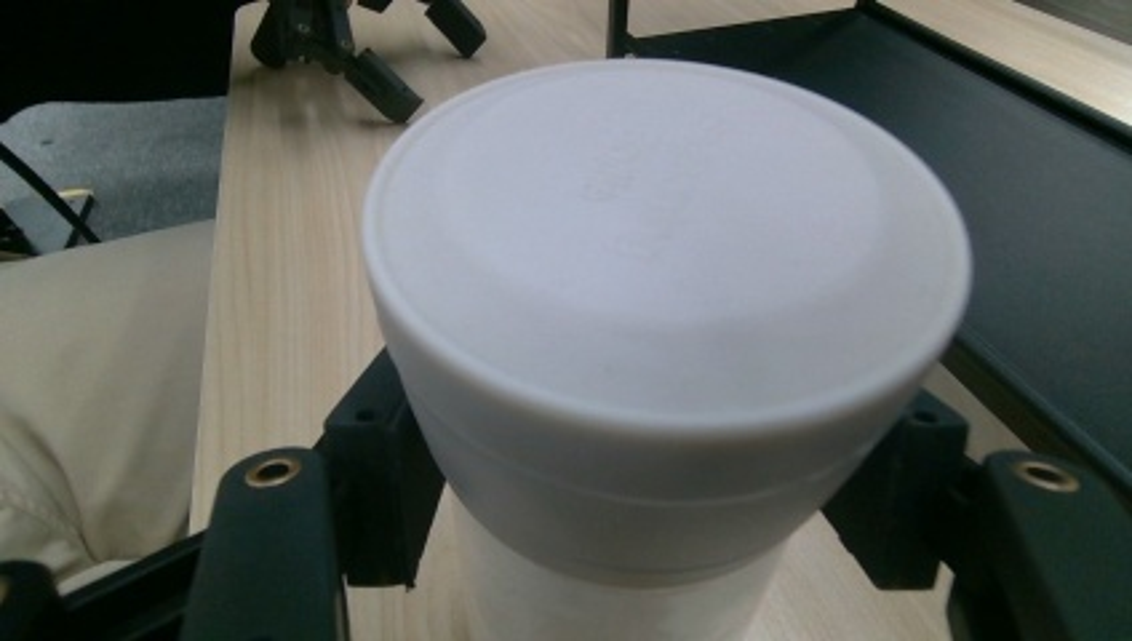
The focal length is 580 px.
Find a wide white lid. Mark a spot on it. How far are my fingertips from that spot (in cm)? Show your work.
Where the fingertips would meet: at (611, 354), depth ≈ 11.2 cm
Wide white lid: at (666, 247), depth ≈ 5.9 cm
Forward = object depth − fingertip depth = 5.9 − 11.2 = -5.3 cm
Right of the fingertips ≈ 0.1 cm
Down from the fingertips ≈ -1.4 cm
Total distance = √(forward² + right² + down²) = √((-5.3)² + 0.1² + (-1.4)²) = 5.5 cm
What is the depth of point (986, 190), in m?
0.27
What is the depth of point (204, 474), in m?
0.17
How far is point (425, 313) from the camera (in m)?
0.05
